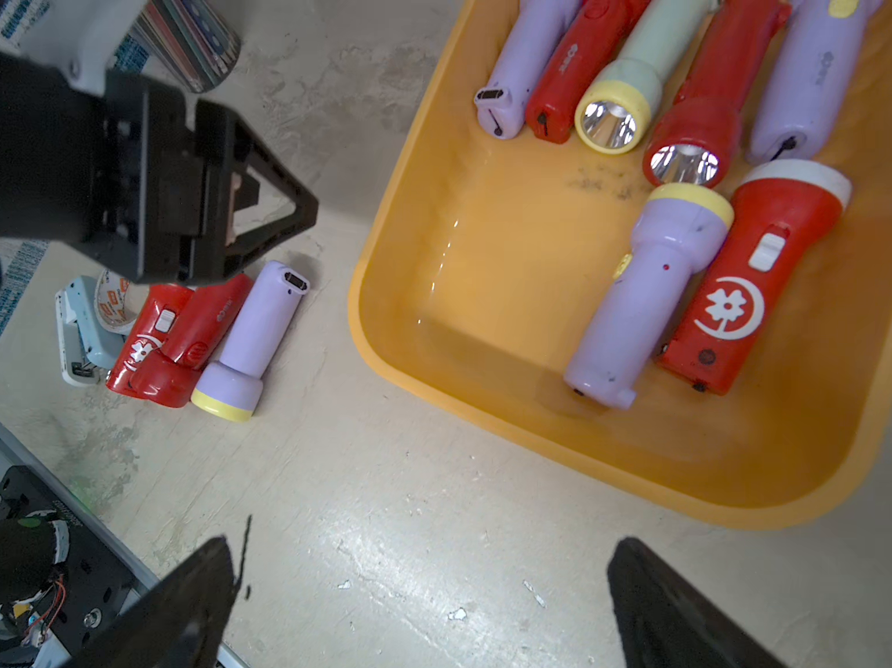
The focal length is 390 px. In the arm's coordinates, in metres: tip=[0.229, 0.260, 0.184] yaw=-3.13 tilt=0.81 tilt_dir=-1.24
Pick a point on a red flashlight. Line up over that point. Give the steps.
Red flashlight: pixel (791, 199)
Where the gripper would land: (507, 508)
Offset right in the image ~ 0.162 m
Offset up in the image ~ 0.151 m
Image right, in the arm's axes = (cos(yaw), sin(yaw)) = (cos(-3.13), sin(-3.13)) = (-1.000, -0.012)
Image up, in the arm's axes = (-sin(yaw), cos(yaw)) = (0.012, -1.000)
Move = offset right * image right + offset up * image up = 0.162 * (-1.000, -0.012) + 0.151 * (0.012, -1.000) = (-0.160, -0.153) m
New position = tip + move = (0.229, 0.260) + (-0.160, -0.153) = (0.069, 0.107) m
Length of the move = sqrt((-0.160)**2 + (-0.153)**2) = 0.221 m
Already lined up (within 0.02 m)? 0.221 >= 0.02, so no
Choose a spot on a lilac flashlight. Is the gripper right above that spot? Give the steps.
Lilac flashlight: pixel (679, 233)
Where the gripper would land: (507, 508)
Offset right in the image ~ 0.108 m
Offset up in the image ~ 0.142 m
Image right, in the arm's axes = (cos(yaw), sin(yaw)) = (cos(-3.13), sin(-3.13)) = (-1.000, -0.012)
Image up, in the arm's axes = (-sin(yaw), cos(yaw)) = (0.012, -1.000)
Move = offset right * image right + offset up * image up = 0.108 * (-1.000, -0.012) + 0.142 * (0.012, -1.000) = (-0.106, -0.143) m
New position = tip + move = (0.229, 0.260) + (-0.106, -0.143) = (0.123, 0.117) m
Length of the move = sqrt((-0.106)**2 + (-0.143)**2) = 0.178 m
Lined up (within 0.02 m)? 0.178 >= 0.02, so no
